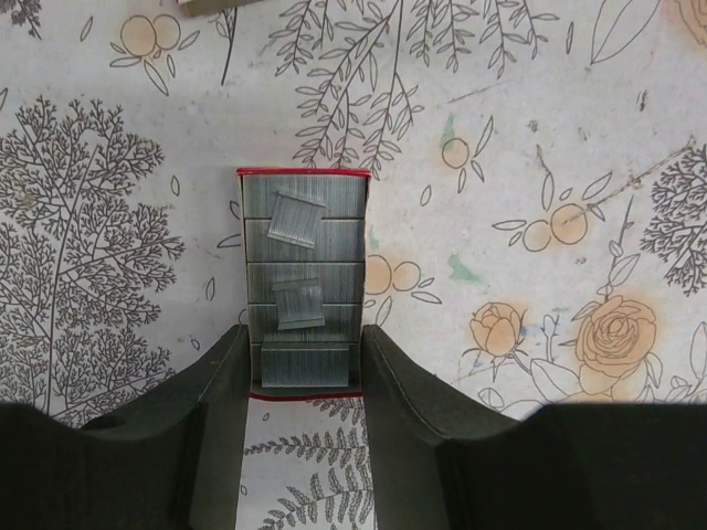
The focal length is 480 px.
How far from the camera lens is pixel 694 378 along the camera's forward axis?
168 millimetres

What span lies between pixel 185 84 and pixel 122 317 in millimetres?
74

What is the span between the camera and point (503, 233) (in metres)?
0.148

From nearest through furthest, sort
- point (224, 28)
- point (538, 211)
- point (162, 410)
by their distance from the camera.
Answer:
point (162, 410) < point (224, 28) < point (538, 211)

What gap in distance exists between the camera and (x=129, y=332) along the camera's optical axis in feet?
0.480

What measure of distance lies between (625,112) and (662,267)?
51 millimetres

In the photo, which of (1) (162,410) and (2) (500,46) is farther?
(2) (500,46)

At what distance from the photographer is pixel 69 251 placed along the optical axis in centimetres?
13.8

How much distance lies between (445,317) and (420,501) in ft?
0.300

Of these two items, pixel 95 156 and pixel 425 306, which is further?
pixel 425 306

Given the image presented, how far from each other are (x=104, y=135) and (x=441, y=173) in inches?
3.86

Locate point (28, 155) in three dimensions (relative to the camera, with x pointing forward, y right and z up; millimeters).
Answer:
(130, -94, 32)

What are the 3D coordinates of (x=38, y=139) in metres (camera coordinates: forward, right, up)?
(0.129, -0.090, 0.036)

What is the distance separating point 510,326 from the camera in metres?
0.157

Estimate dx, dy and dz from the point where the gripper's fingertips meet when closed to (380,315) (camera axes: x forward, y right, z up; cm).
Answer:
(0.4, 2.2, 0.4)

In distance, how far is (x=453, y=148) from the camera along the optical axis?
14.0cm

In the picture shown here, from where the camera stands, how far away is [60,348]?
146mm

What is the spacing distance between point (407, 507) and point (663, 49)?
5.52 inches

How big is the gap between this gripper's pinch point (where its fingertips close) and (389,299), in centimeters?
2.7

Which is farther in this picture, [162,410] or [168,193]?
[168,193]

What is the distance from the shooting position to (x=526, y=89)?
0.453 ft

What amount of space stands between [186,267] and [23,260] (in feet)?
0.164

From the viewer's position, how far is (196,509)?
2.69 inches

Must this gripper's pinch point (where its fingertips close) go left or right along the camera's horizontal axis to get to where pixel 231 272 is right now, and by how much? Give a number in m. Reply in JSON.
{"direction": "left", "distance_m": 0.024}

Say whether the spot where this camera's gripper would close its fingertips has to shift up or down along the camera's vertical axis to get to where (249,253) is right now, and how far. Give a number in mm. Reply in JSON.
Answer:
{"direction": "up", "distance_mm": 23}

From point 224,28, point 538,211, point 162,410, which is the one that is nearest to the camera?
point 162,410

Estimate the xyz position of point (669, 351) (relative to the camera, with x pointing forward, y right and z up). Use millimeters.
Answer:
(164, 104, -29)
